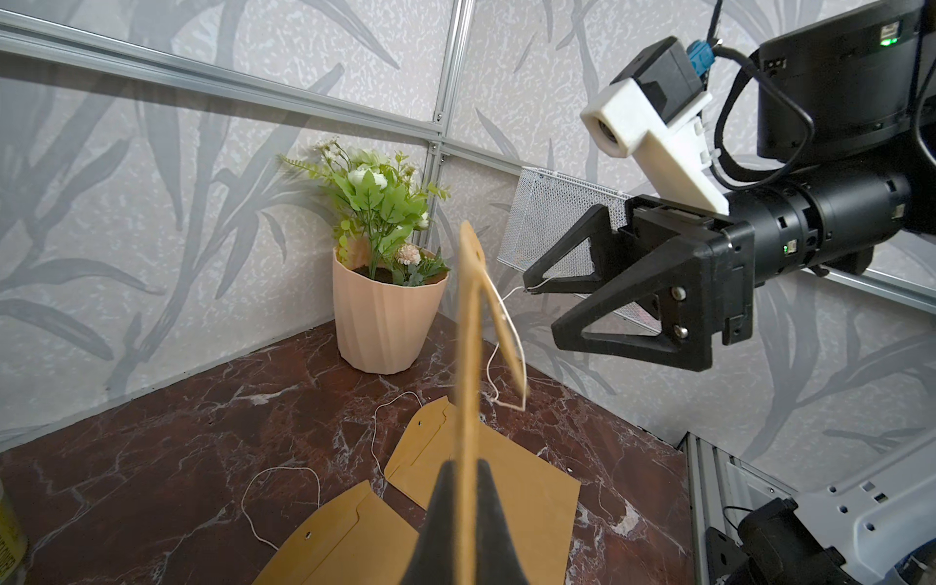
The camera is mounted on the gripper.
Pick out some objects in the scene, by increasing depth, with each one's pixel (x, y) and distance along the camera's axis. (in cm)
green artificial plant: [378, 200]; 52.0 cm
pink flower pot: [381, 328]; 52.9 cm
white metal mesh panel: [546, 204]; 67.0 cm

